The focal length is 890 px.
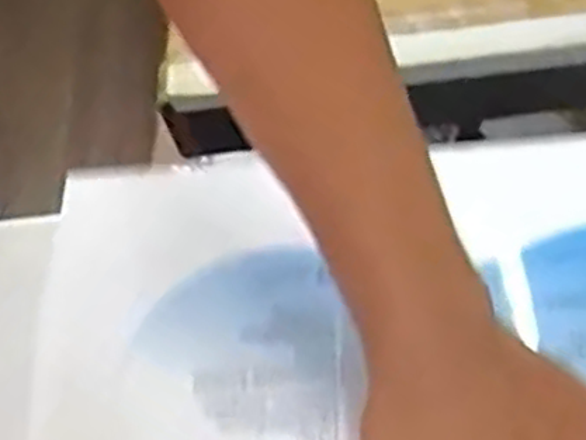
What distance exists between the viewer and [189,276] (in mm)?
462

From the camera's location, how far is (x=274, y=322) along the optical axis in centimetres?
44.0

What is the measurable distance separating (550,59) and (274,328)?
271mm

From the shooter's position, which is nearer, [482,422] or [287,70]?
[287,70]

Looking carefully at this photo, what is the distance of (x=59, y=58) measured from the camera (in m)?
1.512

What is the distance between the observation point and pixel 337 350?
16.80 inches

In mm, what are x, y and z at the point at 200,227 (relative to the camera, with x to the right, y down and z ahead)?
(-46, 3, 469)

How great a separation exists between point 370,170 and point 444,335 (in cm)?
7.6

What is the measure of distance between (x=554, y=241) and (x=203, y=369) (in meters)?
0.182

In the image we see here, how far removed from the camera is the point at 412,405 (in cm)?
35.3

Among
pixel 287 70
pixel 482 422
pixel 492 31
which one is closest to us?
pixel 287 70

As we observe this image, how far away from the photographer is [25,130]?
59.46 inches

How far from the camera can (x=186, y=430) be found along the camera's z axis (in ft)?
1.410

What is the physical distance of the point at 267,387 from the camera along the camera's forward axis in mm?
430

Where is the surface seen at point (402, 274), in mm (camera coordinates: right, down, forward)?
(41, 20, 335)

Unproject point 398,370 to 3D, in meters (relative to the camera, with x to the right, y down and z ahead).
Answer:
(0.041, 0.058, 0.351)

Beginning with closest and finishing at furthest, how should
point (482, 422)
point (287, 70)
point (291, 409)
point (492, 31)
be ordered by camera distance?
point (287, 70)
point (482, 422)
point (291, 409)
point (492, 31)

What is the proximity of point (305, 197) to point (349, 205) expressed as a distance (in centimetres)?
2.2

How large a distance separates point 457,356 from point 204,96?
279 mm

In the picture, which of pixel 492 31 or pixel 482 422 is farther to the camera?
pixel 492 31

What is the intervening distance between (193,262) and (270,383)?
0.076m

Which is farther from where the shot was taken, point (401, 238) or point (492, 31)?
point (492, 31)

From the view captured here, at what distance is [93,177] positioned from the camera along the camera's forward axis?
488mm
